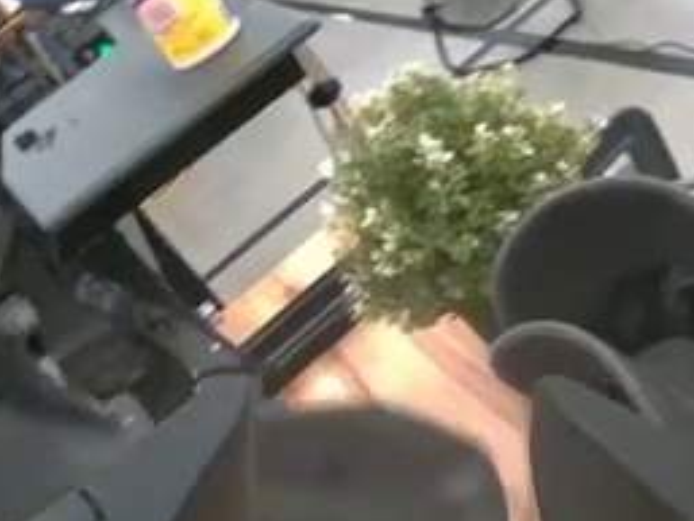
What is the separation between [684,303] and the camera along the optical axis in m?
0.448

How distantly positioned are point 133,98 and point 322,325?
0.549 meters

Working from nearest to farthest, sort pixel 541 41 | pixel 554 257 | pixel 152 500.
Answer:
1. pixel 152 500
2. pixel 554 257
3. pixel 541 41

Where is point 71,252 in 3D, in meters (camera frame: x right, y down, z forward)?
(-0.326, -0.010, 1.020)

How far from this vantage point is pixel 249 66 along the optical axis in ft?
3.415

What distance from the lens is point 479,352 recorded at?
67.1 cm

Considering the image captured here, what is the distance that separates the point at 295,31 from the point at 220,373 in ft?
1.513

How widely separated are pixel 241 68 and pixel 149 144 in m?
0.143

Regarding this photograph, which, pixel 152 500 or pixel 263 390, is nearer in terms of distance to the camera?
pixel 152 500

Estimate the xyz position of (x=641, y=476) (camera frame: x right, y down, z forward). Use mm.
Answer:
(26, 19, 78)

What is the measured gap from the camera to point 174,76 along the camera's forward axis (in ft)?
3.786

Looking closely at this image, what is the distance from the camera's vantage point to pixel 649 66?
2526 mm

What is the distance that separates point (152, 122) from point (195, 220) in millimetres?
2163

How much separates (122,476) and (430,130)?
49.5 centimetres

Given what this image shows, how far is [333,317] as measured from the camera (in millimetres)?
793

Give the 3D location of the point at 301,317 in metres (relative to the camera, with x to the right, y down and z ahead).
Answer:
(-0.044, 0.053, 0.815)

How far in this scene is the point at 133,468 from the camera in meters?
0.076

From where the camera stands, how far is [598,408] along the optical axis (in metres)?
0.094

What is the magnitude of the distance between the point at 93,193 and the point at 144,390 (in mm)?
361

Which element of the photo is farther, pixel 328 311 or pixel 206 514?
pixel 328 311

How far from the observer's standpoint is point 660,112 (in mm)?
2333

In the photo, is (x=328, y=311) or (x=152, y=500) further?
(x=328, y=311)

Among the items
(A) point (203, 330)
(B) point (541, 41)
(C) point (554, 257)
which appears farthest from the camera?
(B) point (541, 41)
